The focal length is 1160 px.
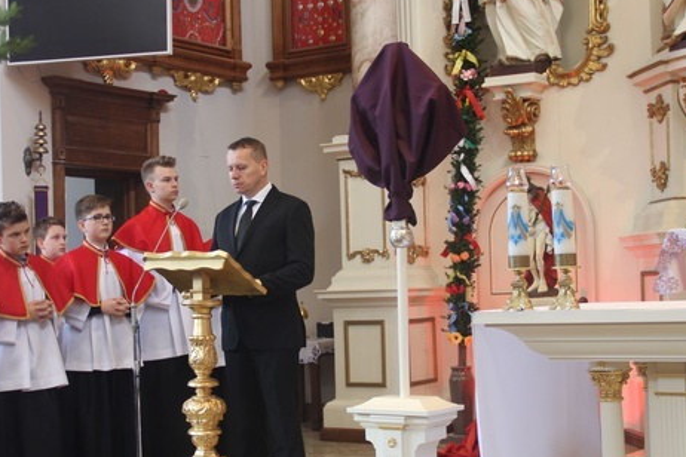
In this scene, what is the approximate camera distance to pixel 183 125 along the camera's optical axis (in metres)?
10.3

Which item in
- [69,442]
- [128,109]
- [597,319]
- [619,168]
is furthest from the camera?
[128,109]

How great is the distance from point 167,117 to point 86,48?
1708 mm

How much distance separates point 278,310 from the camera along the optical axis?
16.1 feet

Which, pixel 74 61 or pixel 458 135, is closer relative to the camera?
pixel 458 135

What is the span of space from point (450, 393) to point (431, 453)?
12.9ft

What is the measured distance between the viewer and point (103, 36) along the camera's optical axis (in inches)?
338

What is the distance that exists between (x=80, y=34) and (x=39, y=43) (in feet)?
1.07

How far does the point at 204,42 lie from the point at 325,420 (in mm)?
3884

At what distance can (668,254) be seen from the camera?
6.29m

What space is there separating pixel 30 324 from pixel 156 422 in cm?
103

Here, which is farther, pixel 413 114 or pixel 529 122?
pixel 529 122

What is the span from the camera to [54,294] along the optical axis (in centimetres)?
569

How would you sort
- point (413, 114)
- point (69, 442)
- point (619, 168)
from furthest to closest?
1. point (619, 168)
2. point (69, 442)
3. point (413, 114)

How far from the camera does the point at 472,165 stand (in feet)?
27.0

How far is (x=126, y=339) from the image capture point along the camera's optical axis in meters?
5.99

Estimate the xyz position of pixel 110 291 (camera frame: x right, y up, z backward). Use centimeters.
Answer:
(-120, -32, -592)

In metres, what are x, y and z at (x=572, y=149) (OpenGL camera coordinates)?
(1.63, 0.56, -8.33)

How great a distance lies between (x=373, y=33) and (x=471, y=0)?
2.81 ft

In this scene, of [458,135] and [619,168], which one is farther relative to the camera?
[619,168]

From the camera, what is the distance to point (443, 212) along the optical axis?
28.9 ft

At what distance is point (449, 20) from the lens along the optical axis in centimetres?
875

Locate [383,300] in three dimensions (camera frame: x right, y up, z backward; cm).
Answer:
(30, -53, -848)
